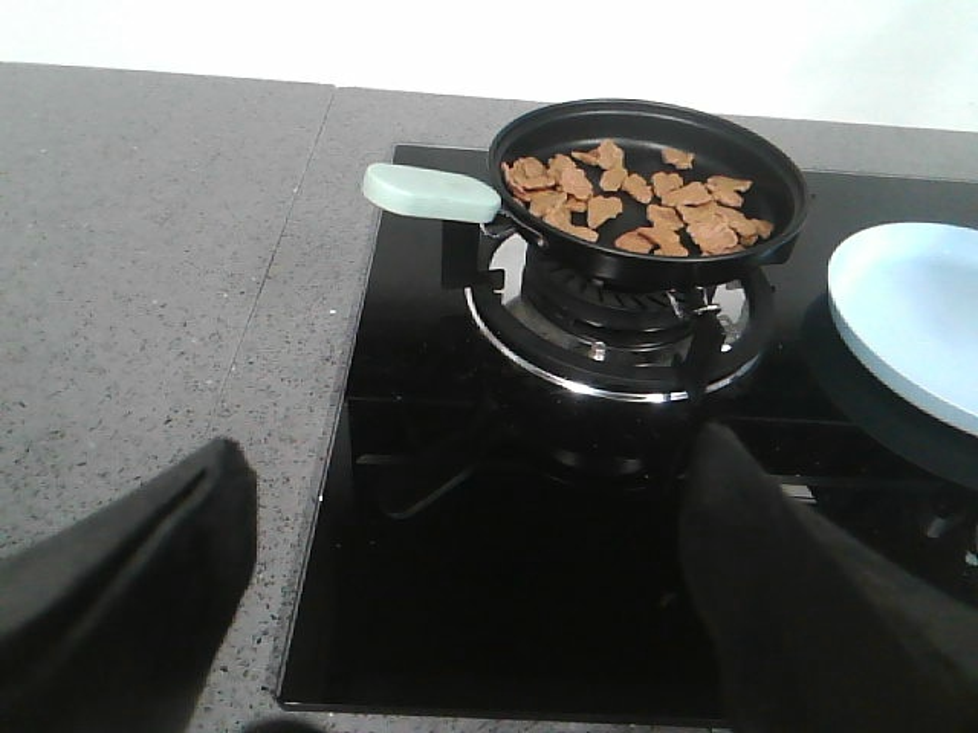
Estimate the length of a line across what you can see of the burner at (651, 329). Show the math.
True span ≈ 16.3 cm
Opposite edges: (467, 303), (761, 346)
Span in pixels = √((761 - 467)² + (346 - 303)²) = 297 px
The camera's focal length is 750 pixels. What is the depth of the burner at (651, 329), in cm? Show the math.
Depth = focal length · true span / span in pixels = 750 · 16.3 / 297 = 41.2 cm
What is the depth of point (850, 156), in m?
0.616
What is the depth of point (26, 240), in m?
0.459
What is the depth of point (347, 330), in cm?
41.9
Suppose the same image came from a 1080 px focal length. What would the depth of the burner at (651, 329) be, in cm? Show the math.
Depth = focal length · true span / span in pixels = 1080 · 16.3 / 297 = 59.3 cm
